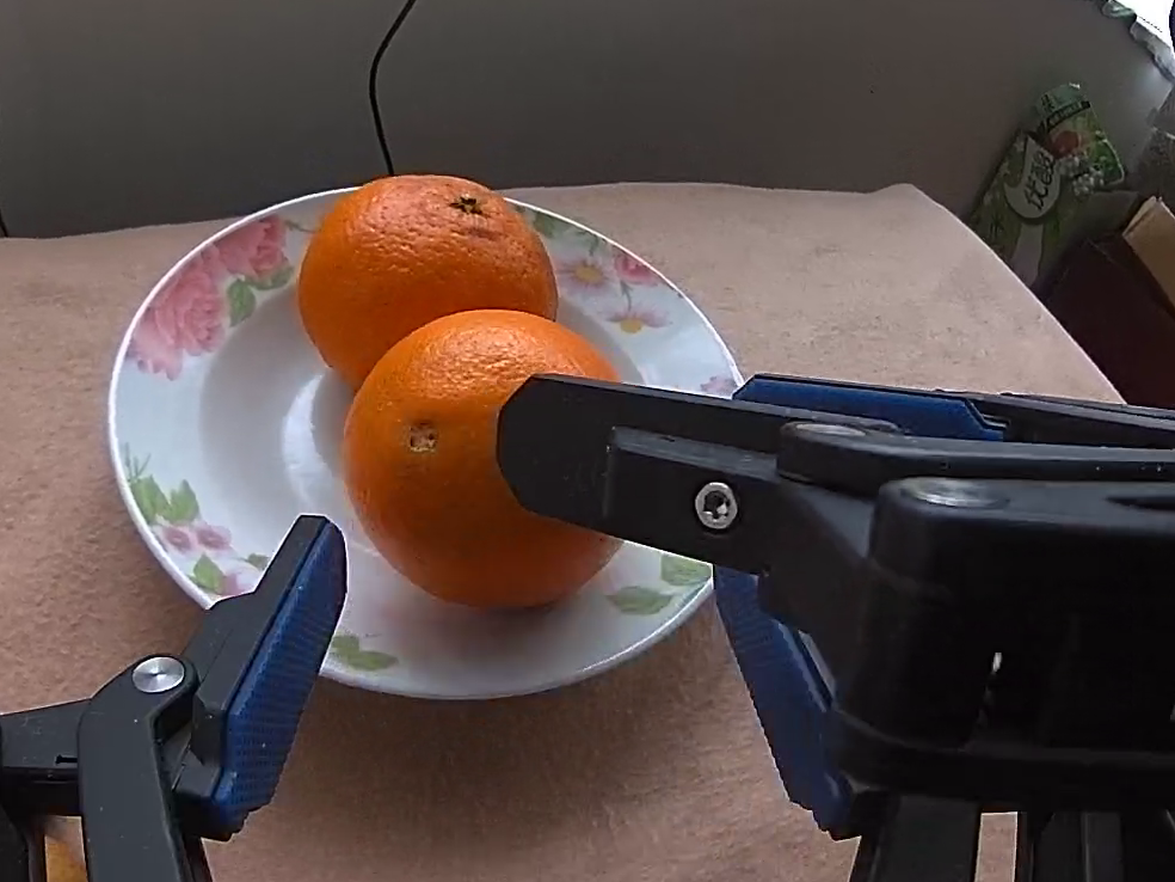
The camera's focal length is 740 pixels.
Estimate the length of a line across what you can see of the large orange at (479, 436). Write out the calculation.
True size ≈ 5.9 cm
Opposite edges: (479, 311), (481, 606)
Apparent size = √((481 - 479)² + (606 - 311)²) = 295 px
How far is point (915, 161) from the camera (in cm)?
64.4
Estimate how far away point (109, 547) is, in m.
0.17
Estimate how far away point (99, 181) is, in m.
0.37
